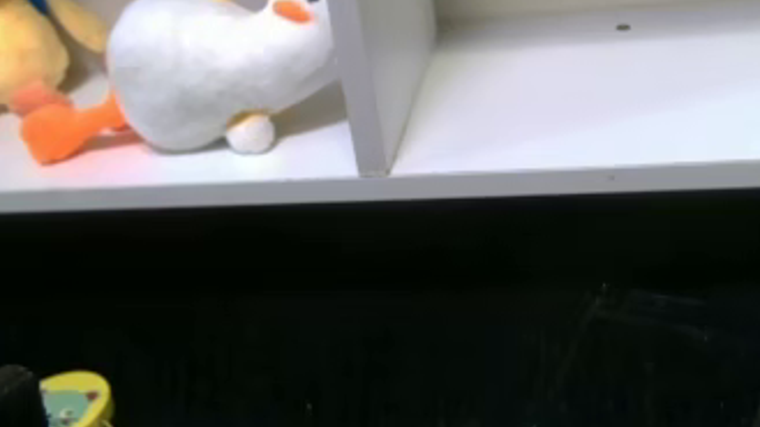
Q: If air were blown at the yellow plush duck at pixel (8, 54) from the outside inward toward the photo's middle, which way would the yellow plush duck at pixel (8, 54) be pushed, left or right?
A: right
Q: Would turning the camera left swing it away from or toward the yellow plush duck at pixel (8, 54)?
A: toward
